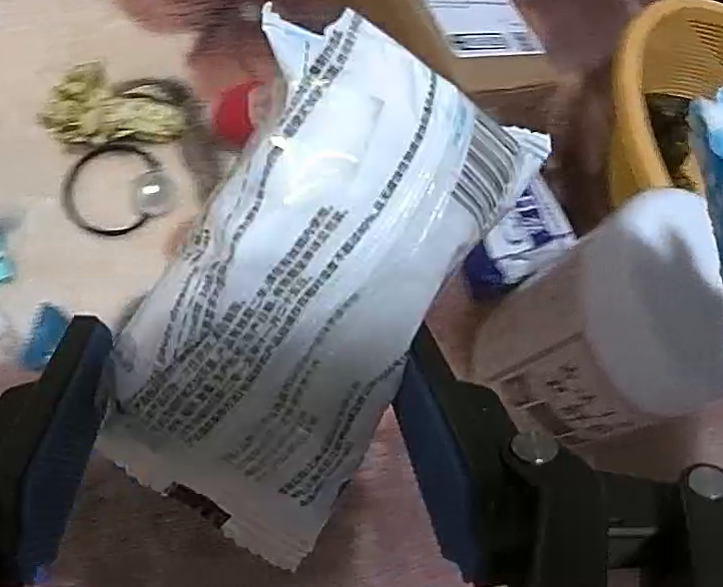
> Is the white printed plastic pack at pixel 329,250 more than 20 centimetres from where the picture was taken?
no
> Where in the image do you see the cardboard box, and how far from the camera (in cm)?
440,0, 34.6 centimetres
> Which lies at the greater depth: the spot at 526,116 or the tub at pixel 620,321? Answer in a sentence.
The spot at 526,116 is farther.
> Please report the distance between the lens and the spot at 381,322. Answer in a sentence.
It's about 10.3 centimetres away.
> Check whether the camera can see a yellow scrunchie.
yes
